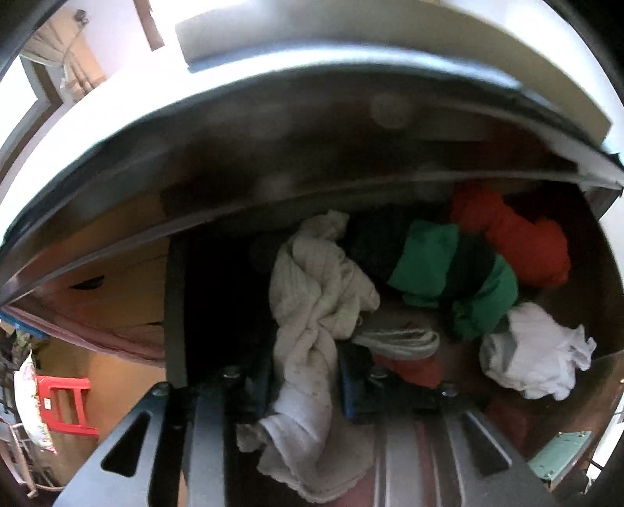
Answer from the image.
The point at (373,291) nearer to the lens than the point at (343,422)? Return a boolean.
False
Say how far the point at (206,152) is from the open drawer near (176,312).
About 8.8 centimetres
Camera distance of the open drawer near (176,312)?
About 11.5 centimetres
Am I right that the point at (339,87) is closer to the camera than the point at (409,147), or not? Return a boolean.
True
